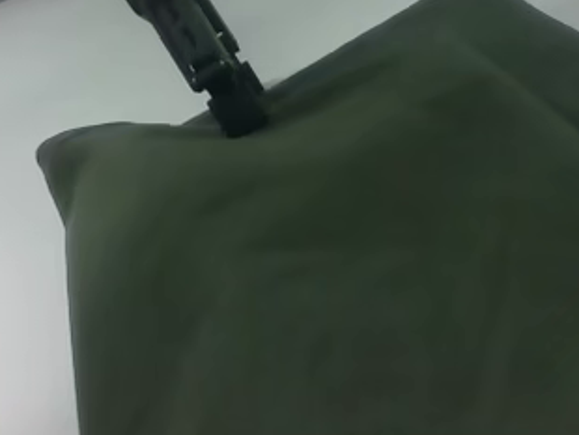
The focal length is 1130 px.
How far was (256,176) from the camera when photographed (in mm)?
441

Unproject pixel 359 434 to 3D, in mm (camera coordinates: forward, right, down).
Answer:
(326, 20, 61)

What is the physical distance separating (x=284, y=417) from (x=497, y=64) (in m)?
0.18

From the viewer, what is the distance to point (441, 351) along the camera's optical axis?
1.118 feet

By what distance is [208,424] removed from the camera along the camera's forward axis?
1.143 ft

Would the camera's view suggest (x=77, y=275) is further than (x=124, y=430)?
Yes

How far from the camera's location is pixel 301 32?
1.841 feet

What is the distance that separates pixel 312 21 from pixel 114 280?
206 mm

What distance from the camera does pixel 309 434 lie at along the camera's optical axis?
0.33 metres

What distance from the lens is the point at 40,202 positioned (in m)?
0.51

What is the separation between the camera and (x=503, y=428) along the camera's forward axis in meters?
0.31

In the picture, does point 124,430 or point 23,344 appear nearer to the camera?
point 124,430

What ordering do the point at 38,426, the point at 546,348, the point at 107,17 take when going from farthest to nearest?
the point at 107,17, the point at 38,426, the point at 546,348

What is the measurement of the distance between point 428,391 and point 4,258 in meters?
0.23

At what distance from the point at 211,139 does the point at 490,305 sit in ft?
0.56

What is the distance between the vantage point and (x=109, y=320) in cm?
40.2

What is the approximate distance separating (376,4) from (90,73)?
0.16 metres

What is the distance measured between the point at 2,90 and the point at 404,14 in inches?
9.54

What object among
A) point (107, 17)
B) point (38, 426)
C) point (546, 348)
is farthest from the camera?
point (107, 17)

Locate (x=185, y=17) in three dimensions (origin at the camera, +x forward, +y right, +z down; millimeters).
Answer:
(456, -42, -81)

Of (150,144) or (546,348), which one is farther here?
(150,144)

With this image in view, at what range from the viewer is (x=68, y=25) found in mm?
678

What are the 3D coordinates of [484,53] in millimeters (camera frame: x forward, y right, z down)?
(450, 78, -66)
